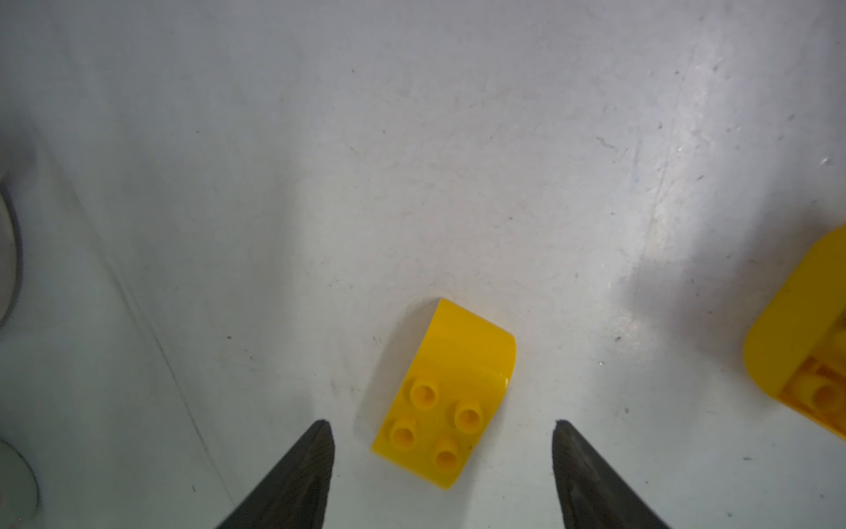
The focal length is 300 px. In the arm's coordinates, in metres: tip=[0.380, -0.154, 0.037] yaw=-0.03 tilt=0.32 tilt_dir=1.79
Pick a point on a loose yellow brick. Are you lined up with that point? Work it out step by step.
Loose yellow brick: pixel (447, 398)
Spot straight below the gripper: (438, 431)
Offset right in the picture ≈ 0.003 m
Offset up in the picture ≈ 0.011 m
Picture right, in the arm's axes = (cos(yaw), sin(yaw)) = (cos(-0.03), sin(-0.03)) = (1.000, -0.030)
Picture up, in the arm's axes = (-sin(yaw), cos(yaw)) = (0.030, 1.000)
Move = offset right × picture right + offset up × picture up = 0.003 × (1.000, -0.030) + 0.011 × (0.030, 1.000) = (0.003, 0.011) m
Target = tip + move = (0.380, -0.154) + (0.003, 0.011) = (0.383, -0.143) m
Length of the move = √(0.003² + 0.011²) = 0.011 m
Lined up (within 0.02 m)? 0.011 < 0.02, so yes
